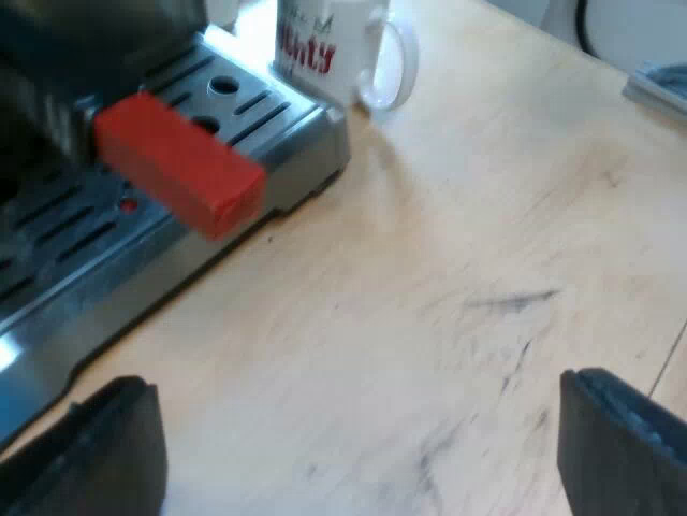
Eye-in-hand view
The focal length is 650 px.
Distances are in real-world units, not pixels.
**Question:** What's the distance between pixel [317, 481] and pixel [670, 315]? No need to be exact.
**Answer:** It comes to 259mm.

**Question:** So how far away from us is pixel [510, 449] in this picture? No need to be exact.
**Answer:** Around 350mm.

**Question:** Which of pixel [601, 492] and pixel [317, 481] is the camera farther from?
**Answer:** Pixel [317, 481] is further away.

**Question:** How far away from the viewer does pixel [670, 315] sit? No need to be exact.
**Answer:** About 428mm from the camera.

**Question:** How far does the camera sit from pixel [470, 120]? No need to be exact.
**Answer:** Maybe 526mm.

